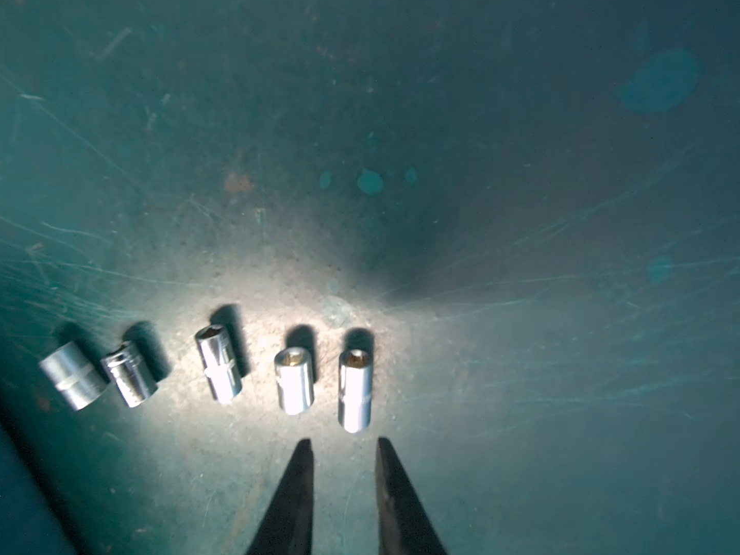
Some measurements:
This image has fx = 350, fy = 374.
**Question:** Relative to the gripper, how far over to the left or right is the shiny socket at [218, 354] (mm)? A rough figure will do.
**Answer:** left: 43 millimeters

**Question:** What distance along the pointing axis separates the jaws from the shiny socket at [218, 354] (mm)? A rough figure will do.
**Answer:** 39 millimeters

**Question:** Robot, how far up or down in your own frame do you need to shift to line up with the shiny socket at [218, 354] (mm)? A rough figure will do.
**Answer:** up: 7 millimeters

